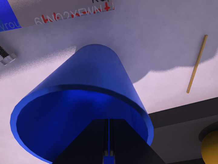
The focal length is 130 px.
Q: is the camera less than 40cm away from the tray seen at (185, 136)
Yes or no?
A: yes
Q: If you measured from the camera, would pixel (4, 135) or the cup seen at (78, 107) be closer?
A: the cup seen at (78, 107)
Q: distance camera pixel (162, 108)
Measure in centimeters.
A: 18.2cm
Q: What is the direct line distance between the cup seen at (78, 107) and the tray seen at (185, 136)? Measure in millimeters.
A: 187mm
